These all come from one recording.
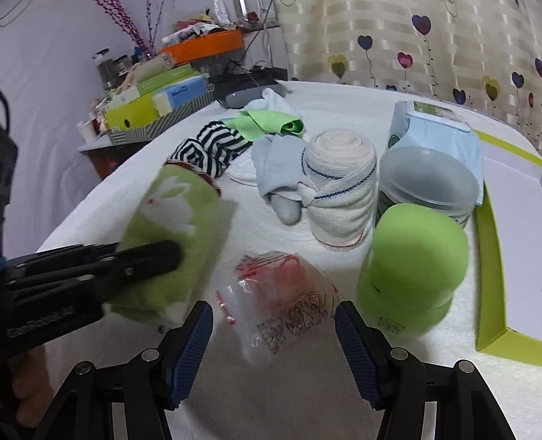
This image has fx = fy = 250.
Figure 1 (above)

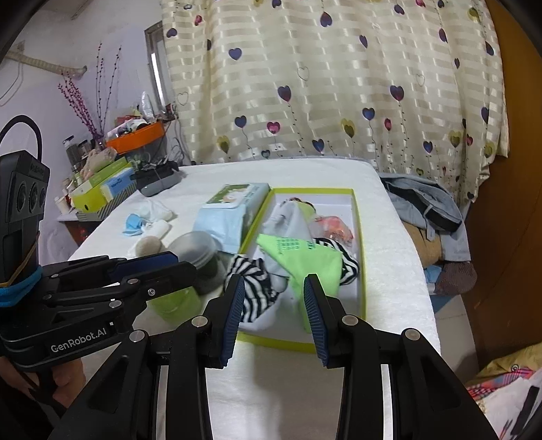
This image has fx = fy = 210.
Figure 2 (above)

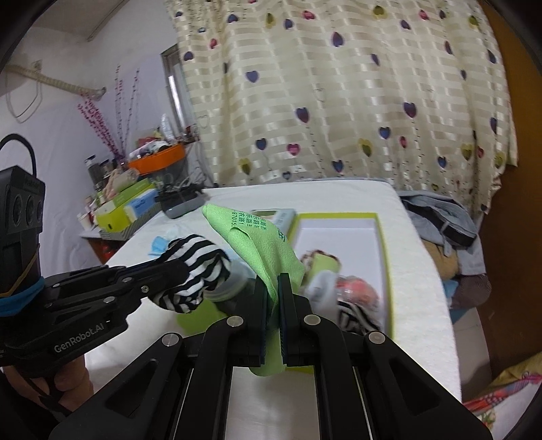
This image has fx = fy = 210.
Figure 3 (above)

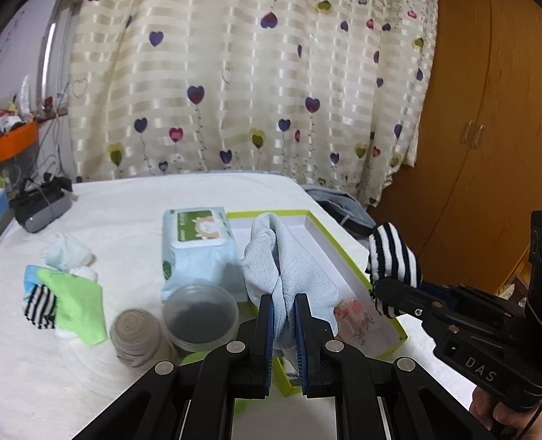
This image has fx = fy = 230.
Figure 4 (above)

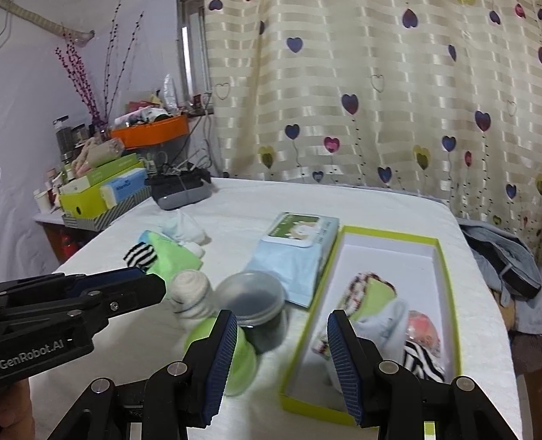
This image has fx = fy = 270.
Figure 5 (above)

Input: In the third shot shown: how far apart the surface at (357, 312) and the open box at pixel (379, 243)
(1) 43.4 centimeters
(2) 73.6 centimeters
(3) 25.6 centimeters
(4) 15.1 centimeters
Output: (4)
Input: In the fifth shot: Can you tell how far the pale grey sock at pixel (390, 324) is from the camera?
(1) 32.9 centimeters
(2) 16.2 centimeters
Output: (2)
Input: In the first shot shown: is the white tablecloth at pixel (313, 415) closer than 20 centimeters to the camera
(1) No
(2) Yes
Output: (2)
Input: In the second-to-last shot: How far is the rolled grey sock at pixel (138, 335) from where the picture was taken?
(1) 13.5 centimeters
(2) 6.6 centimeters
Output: (1)
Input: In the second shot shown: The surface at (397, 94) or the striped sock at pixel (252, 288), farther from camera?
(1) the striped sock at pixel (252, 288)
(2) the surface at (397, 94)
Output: (2)
